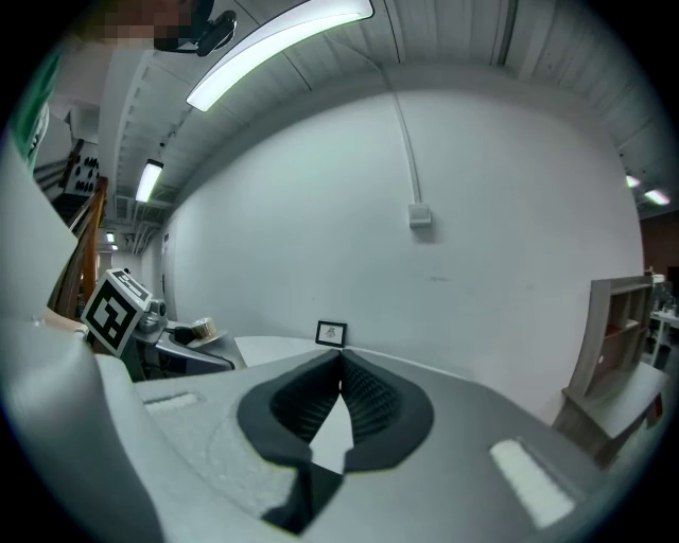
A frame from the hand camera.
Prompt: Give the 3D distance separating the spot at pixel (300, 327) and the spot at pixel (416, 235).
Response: Estimated: 73.6 cm.

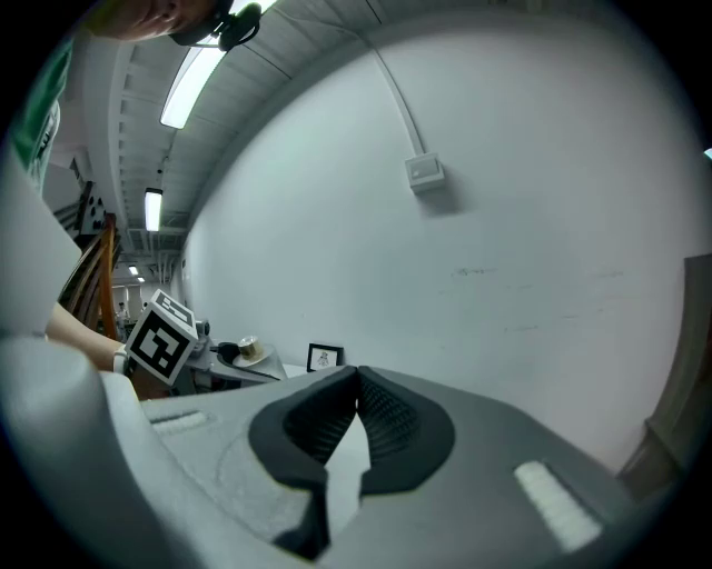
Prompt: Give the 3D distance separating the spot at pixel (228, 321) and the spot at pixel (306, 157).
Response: Estimated: 121.0 cm.

